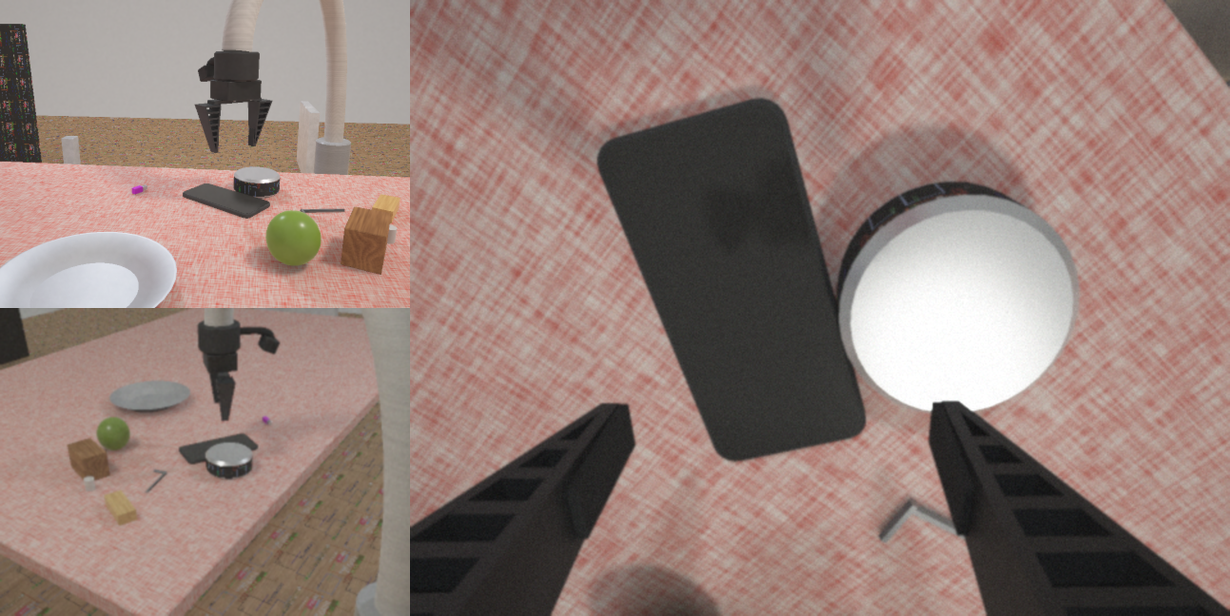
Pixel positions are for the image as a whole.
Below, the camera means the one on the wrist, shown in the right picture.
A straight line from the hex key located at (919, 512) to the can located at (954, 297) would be 13.0 centimetres long.
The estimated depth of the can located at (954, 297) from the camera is 17.8 centimetres.
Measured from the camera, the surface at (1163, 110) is 18.7 centimetres away.
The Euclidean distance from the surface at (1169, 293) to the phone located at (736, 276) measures 17.8 centimetres.
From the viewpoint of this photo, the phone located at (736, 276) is 20.4 centimetres away.
